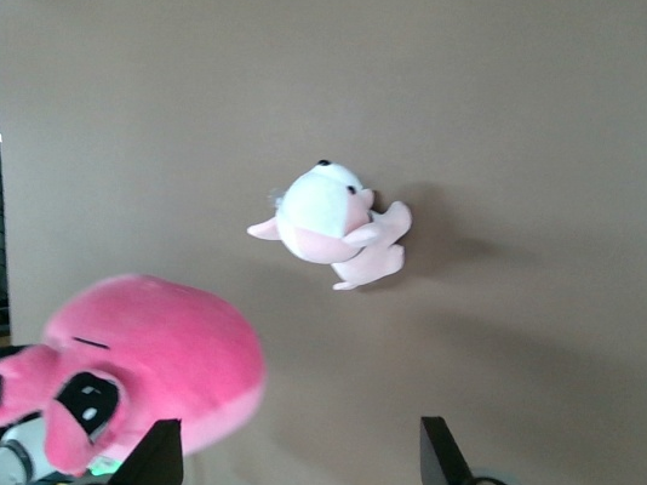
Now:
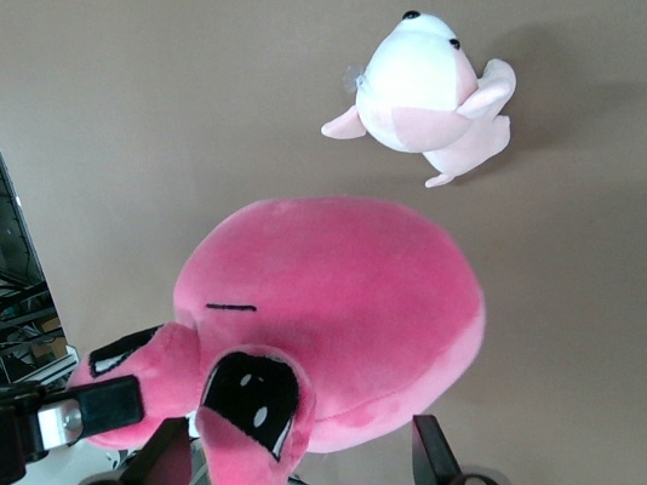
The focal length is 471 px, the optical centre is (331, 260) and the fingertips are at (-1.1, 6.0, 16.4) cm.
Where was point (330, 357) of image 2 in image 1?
[148, 390]
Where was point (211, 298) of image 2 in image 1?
[78, 334]
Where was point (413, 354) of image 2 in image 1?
[203, 402]
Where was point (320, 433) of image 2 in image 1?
[127, 440]
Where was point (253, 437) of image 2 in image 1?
[81, 424]
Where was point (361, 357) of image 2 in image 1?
[168, 395]
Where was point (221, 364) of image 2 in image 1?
[73, 377]
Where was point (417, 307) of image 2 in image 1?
[215, 373]
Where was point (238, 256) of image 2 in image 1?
[106, 310]
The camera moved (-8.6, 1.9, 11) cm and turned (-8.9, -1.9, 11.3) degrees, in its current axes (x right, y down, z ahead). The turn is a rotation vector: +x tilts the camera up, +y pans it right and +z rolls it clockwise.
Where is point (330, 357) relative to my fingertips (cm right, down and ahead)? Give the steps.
Match in image 1: (148, 390)
Lens distortion: small
Corrected for the turn = (148, 390) rotated by (8.9, 1.9, -11.3) degrees = (192, 343)
Disparity in x = 192 - 330 = -138 px
Pixels from centre = 192 - 331 = -139 px
Depth = (focal length · move right - pixels from centre · move ahead) / disparity = (471 · (-8.6) - (-139) · 11) / (-138) = (-4050.6 - (-1529)) / (-138) = -2521.6 / (-138) = 18.3 cm
Right of the camera = (x - centre x) · depth / focal length = (330 - 331) · 18.3 / 471 = 0.0 cm
Down from the camera = (y - centre y) · depth / focal length = (357 - 260) · 18.3 / 471 = 3.8 cm
From the fingertips = (right, down, depth) - fingertips = (0.0, 3.8, 18.3) - (-1.1, 6.0, 16.4) = (1.1, -2.2, 1.9) cm
Would closing now pinch that exact spot? no
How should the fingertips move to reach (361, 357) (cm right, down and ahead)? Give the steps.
Match in image 1: (168, 395)
Lens distortion: small
Corrected for the turn = (168, 395) rotated by (8.9, 1.9, -11.3) degrees = (212, 344)
Disparity in x = 212 - 361 = -149 px
Pixels from centre = 212 - 331 = -119 px
Depth = (focal length · move right - pixels from centre · move ahead) / disparity = (471 · (-8.6) - (-119) · 11) / (-149) = (-4050.6 - (-1309)) / (-149) = -2741.6 / (-149) = 18.4 cm
Right of the camera = (x - centre x) · depth / focal length = (361 - 331) · 18.4 / 471 = 1.2 cm
Down from the camera = (y - centre y) · depth / focal length = (357 - 260) · 18.4 / 471 = 3.8 cm
From the fingertips = (right, down, depth) - fingertips = (1.2, 3.8, 18.4) - (-1.1, 6.0, 16.4) = (2.3, -2.2, 2.0) cm
Would closing now pinch that exact spot? no
